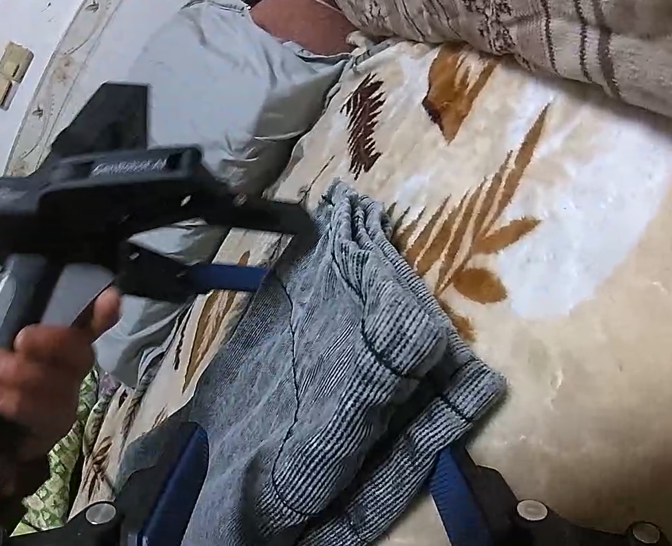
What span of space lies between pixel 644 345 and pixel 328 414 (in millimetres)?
83

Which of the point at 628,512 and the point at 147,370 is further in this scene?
the point at 147,370

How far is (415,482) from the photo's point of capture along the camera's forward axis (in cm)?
10.5

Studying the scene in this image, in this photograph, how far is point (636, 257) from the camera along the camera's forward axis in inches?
3.35

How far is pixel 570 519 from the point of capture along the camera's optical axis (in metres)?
0.070

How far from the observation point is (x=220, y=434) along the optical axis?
0.213 metres

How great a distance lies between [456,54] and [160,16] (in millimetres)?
817

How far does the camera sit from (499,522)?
0.223ft

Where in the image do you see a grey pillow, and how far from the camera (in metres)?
(221, 74), 0.542 metres

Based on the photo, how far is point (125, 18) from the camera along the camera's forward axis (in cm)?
75.2

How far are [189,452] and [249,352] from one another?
0.137 meters

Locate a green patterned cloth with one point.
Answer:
(63,452)

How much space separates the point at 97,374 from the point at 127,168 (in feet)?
3.074

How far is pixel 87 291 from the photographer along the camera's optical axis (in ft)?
0.608

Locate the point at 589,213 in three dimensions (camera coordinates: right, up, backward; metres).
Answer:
(0.071, 0.018, -0.104)

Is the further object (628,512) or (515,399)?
(515,399)

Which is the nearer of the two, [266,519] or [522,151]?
[266,519]

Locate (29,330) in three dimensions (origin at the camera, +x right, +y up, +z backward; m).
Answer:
(-0.144, -0.024, -0.160)

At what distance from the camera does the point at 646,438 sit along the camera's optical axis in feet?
0.213
